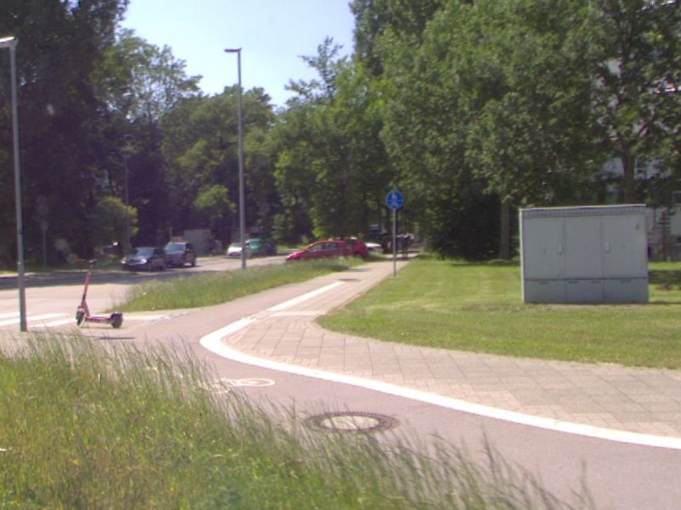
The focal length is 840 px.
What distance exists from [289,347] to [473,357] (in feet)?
8.06

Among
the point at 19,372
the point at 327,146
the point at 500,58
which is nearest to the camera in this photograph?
the point at 19,372

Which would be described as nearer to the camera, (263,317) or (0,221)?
(263,317)

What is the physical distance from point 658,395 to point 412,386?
2081 mm

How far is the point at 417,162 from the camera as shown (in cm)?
4060

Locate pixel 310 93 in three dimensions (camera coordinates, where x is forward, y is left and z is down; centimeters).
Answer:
(5418, 200, -998)

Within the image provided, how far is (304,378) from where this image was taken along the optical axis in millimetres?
8888

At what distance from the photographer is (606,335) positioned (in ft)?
37.5

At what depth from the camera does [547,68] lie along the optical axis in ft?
79.1

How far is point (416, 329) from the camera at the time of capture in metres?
12.9

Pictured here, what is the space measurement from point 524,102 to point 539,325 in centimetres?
1255

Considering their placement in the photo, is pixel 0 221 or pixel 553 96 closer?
pixel 553 96

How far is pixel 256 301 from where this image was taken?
2021cm

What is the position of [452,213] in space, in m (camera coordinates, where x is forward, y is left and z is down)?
(49.14, -6.05, -2.29)

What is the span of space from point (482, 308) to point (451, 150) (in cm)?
2593

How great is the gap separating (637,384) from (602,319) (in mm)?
5268

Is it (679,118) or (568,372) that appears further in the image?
(679,118)

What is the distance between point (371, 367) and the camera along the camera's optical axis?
9439 mm

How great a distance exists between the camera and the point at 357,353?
10.5 metres

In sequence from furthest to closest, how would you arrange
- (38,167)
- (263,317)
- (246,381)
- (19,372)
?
(38,167) → (263,317) → (246,381) → (19,372)

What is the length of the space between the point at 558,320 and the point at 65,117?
4685 centimetres

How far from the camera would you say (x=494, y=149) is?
25.4 metres

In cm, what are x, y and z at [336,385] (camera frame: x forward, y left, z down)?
(846, 7, 124)
